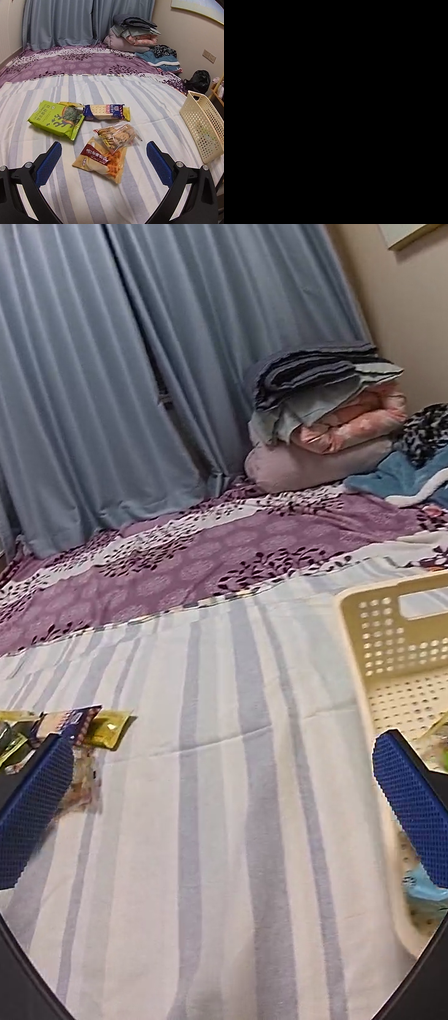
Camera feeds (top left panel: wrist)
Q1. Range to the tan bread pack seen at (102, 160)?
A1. The tan bread pack seen at (102, 160) sits about 19.2 centimetres away.

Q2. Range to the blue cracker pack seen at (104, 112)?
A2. The blue cracker pack seen at (104, 112) sits about 29.1 centimetres away.

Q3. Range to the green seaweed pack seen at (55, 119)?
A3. The green seaweed pack seen at (55, 119) sits about 23.6 centimetres away.

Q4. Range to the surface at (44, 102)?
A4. The surface at (44, 102) sits about 26.2 centimetres away.

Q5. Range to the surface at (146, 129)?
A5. The surface at (146, 129) sits about 30.9 centimetres away.

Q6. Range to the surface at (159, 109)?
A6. The surface at (159, 109) sits about 38.7 centimetres away.

